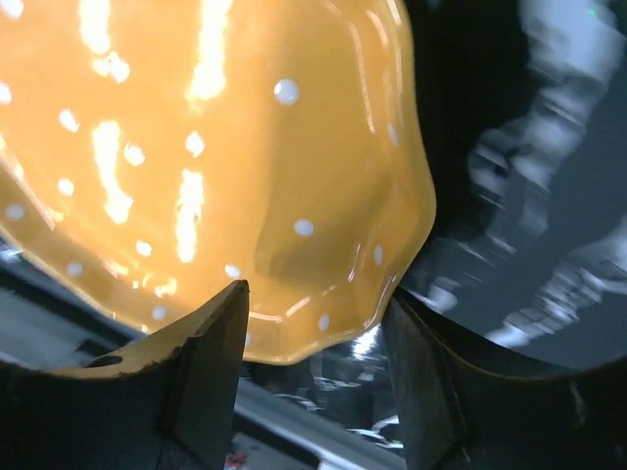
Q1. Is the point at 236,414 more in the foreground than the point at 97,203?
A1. No.

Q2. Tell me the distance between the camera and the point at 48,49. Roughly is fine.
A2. 5 inches.

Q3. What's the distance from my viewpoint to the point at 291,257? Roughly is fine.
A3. 6 inches.

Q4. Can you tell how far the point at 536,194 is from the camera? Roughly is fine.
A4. 5 inches.

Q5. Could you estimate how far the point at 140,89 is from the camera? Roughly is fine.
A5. 5 inches.

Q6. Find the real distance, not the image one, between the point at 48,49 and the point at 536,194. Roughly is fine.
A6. 6 inches.

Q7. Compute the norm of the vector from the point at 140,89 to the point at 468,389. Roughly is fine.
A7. 5 inches.

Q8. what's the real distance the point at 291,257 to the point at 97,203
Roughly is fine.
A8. 3 inches.

